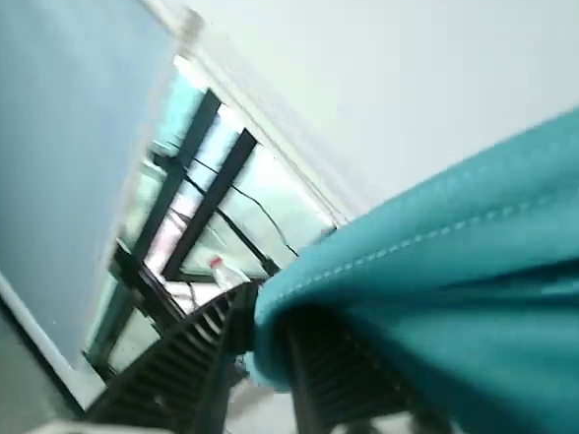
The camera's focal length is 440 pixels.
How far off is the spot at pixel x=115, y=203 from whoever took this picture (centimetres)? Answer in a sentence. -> Along the camera's viewing axis, the spot at pixel x=115, y=203 is 111.6 cm out.
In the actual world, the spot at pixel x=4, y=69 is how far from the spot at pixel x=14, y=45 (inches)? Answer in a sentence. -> Taking depth into account, the spot at pixel x=4, y=69 and the spot at pixel x=14, y=45 are 3.5 in apart.
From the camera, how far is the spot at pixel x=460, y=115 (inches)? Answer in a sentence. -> The depth of the spot at pixel x=460, y=115 is 22.6 in.
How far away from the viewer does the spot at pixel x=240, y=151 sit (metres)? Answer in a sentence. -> The spot at pixel x=240, y=151 sits 1.489 m from the camera.
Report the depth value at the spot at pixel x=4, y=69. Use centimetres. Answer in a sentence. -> The z-distance from the camera to the spot at pixel x=4, y=69 is 112.5 cm.
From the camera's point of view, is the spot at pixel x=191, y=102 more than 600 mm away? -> yes
